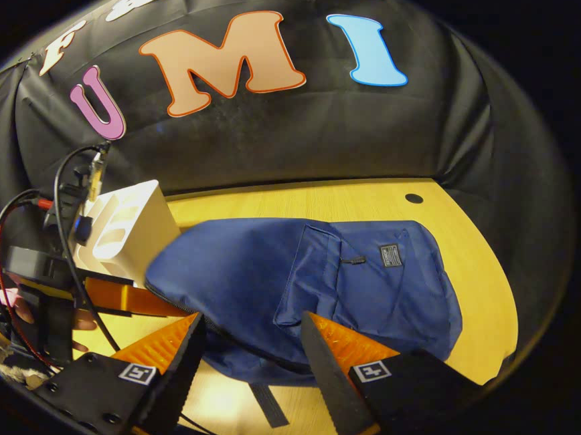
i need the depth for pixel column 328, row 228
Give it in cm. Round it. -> 33
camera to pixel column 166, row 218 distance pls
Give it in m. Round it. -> 0.40
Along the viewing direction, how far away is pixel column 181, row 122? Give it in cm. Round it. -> 44
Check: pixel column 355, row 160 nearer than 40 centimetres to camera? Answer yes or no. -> No
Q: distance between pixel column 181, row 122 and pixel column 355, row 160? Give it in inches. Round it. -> 18
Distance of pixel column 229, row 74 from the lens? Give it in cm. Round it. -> 37
